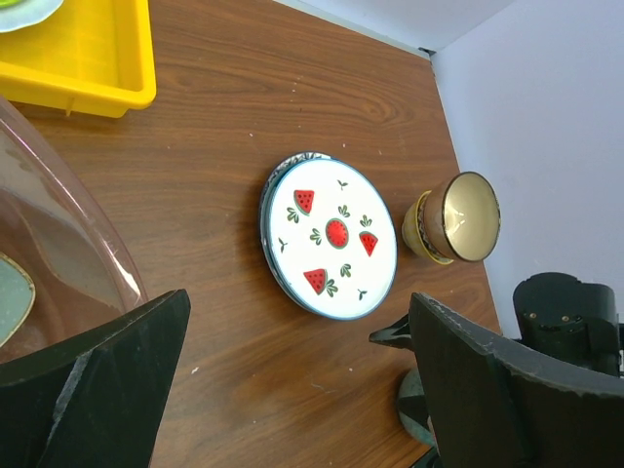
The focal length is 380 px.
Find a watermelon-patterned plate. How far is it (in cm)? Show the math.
Position in the image: (326, 221)
Edge pixels: (304, 160), (353, 318)
Span in pixels = sqrt((353 - 304)^2 + (318 - 160)^2) = 165 px
True span ≈ 20.4 cm
Distance = focal length * true span / span in pixels = 380 * 20.4 / 165 = 47.0 cm
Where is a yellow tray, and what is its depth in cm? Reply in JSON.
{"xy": [85, 60], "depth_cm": 36.8}
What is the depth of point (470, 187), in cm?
55.4
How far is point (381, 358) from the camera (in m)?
0.543
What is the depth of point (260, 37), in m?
0.526
